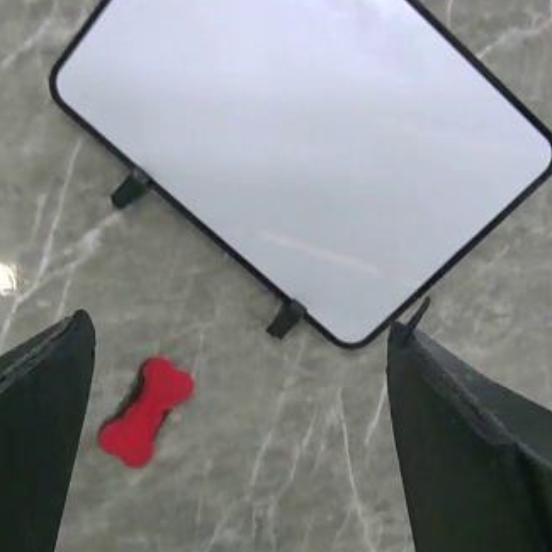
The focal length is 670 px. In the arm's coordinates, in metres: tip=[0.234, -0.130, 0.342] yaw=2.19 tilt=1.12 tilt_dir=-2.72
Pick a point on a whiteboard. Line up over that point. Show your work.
Whiteboard: at (255, 63)
Spot straight below the gripper: (75, 368)
Gap right in the picture ≈ 0.091 m
Gap up in the picture ≈ 0.198 m
Picture right, in the arm's axes = (cos(yaw), sin(yaw)) = (cos(2.19), sin(2.19)) = (-0.580, 0.814)
Picture up, in the arm's axes = (-sin(yaw), cos(yaw)) = (-0.814, -0.580)
Move = gap right * picture right + gap up * picture up = 0.091 * (-0.580, 0.814) + 0.198 * (-0.814, -0.580) = (-0.214, -0.041) m
New position = tip + move = (0.234, -0.130) + (-0.214, -0.041) = (0.020, -0.171) m
Distance to move = sqrt((-0.214)^2 + (-0.041)^2) = 0.218 m
Lined up before moving (within 0.02 m)? 0.218 >= 0.02, so no
